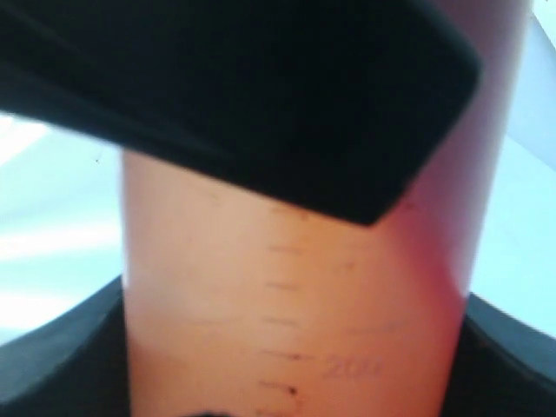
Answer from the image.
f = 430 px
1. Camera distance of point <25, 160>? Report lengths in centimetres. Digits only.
47.9
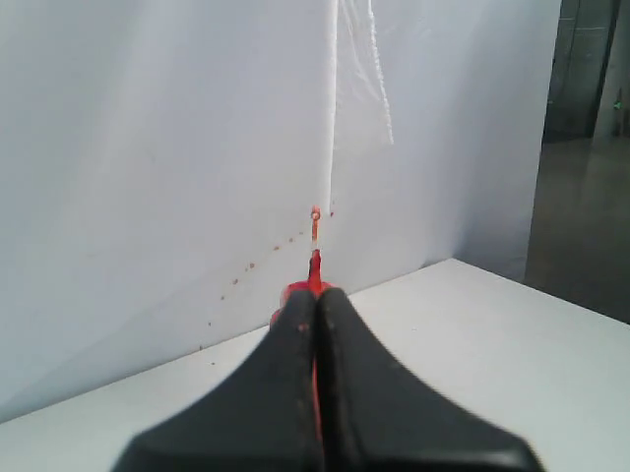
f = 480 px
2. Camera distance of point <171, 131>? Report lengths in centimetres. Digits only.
49.5
